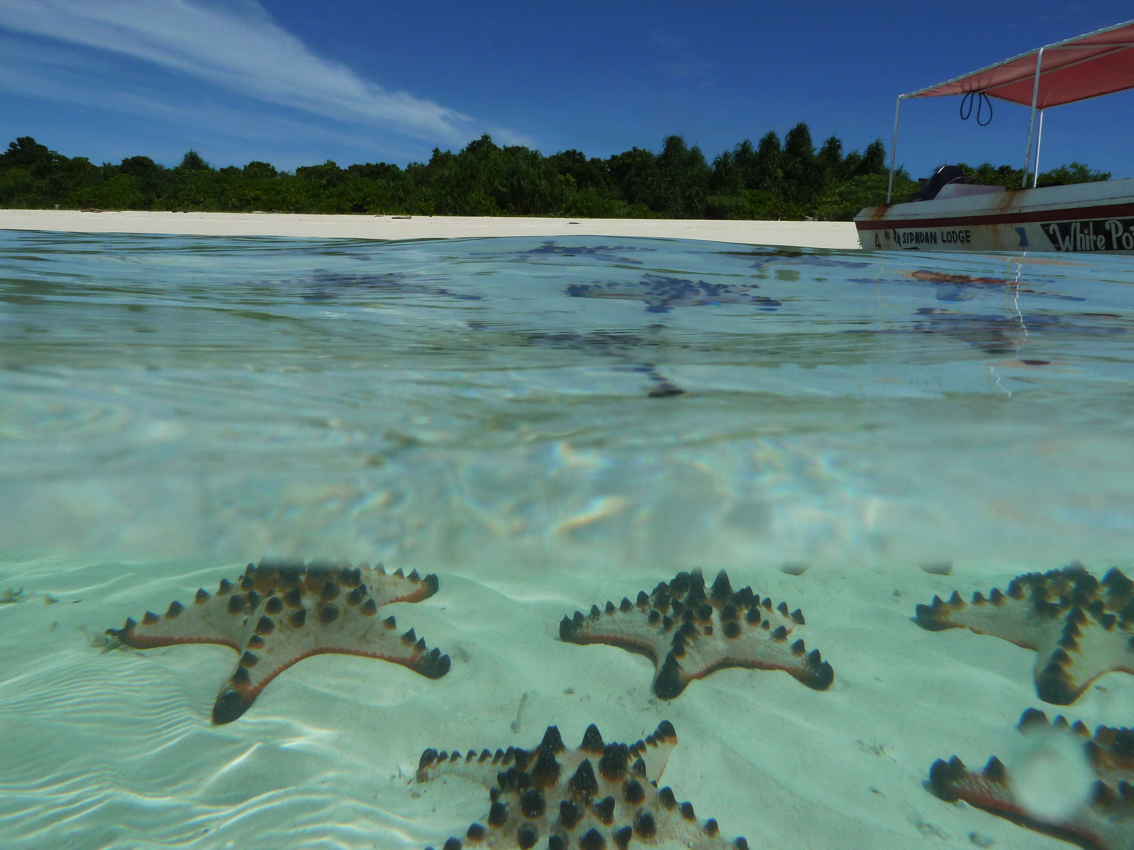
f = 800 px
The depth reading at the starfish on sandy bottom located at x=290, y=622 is 23.1 in.
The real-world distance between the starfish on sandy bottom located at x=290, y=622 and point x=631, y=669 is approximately 9.9 in.
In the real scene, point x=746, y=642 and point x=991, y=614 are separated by 7.3 in, point to point.
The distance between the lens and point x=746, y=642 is 22.8 in.
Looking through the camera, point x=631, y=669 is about 22.9 in away.
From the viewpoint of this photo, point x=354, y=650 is 22.8 in away.
